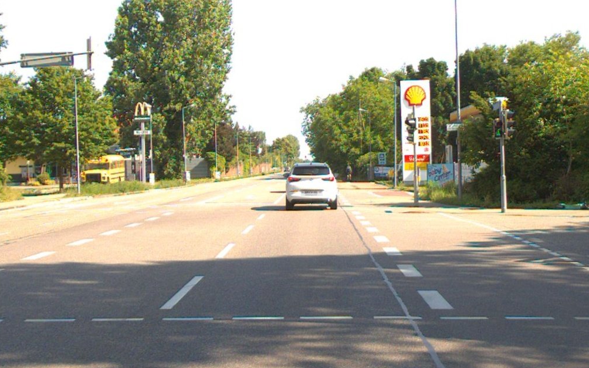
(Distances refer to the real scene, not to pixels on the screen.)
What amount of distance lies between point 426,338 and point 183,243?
37.7ft

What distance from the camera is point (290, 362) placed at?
7632 mm

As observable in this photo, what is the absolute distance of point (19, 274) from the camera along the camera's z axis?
1422 centimetres

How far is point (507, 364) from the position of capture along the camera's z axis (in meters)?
7.40

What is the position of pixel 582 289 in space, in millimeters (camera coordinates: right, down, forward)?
(3668, 1286, 11915)

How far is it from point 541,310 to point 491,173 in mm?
27214

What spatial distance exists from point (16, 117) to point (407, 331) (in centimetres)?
6519

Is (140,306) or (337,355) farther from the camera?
(140,306)

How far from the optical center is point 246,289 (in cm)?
1230

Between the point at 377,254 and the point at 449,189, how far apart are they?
26163mm

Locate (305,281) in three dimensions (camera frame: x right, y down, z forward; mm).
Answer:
(160, 1262, 12916)

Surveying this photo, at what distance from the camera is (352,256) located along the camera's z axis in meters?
16.2

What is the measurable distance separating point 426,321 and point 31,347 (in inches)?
149

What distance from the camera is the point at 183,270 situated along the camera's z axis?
576 inches

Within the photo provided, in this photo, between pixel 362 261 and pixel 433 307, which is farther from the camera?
pixel 362 261

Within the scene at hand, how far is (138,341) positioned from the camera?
8730 millimetres

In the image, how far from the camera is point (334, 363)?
25.0ft

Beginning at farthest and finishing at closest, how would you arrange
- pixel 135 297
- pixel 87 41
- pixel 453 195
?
1. pixel 453 195
2. pixel 87 41
3. pixel 135 297

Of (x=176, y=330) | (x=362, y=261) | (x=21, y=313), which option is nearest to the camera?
(x=176, y=330)

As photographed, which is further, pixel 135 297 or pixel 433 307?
pixel 135 297

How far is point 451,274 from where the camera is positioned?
44.4 ft

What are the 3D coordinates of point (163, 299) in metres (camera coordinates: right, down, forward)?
(-1.55, 1.31, 11.40)

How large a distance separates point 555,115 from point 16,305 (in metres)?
28.1
